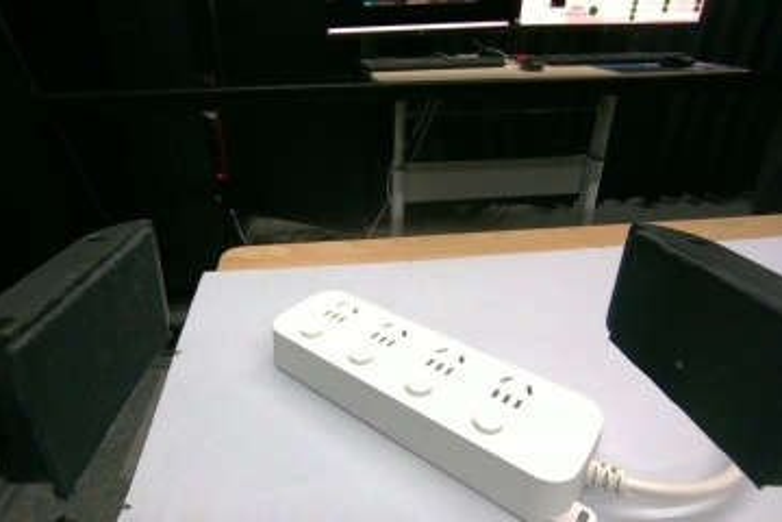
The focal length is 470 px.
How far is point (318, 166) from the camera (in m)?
2.16
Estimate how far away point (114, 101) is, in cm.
102.6
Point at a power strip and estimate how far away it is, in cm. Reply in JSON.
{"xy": [496, 425], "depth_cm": 22.9}
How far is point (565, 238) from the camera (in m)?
0.54
